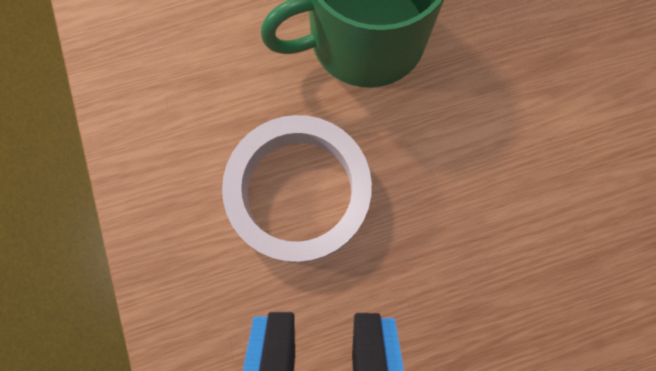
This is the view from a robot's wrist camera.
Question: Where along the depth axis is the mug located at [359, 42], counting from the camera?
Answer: The mug located at [359, 42] sits about 292 mm away.

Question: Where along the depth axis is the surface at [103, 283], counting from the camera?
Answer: The surface at [103, 283] sits about 1251 mm away.

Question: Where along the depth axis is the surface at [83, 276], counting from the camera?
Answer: The surface at [83, 276] sits about 1255 mm away.

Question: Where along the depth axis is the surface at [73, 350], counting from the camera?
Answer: The surface at [73, 350] sits about 1216 mm away.

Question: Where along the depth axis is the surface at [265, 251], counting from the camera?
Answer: The surface at [265, 251] sits about 307 mm away.

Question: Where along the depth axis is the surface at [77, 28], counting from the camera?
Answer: The surface at [77, 28] sits about 369 mm away.

